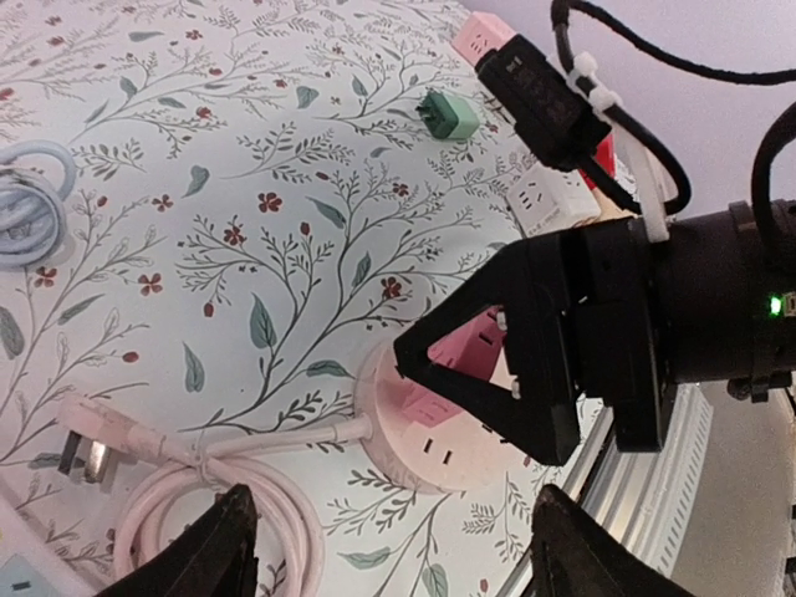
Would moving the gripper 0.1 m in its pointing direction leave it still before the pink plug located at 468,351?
No

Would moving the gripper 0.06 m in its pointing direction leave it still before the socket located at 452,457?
Yes

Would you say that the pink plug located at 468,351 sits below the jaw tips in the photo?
No.

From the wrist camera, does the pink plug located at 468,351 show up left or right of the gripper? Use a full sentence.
Relative to the end effector, the pink plug located at 468,351 falls on the right.

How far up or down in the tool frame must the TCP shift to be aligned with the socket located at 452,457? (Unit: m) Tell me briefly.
Go 0.075 m down.

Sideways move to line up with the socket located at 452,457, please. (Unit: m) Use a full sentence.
The left/right gap between the gripper fingers and the socket located at 452,457 measures 0.029 m right.

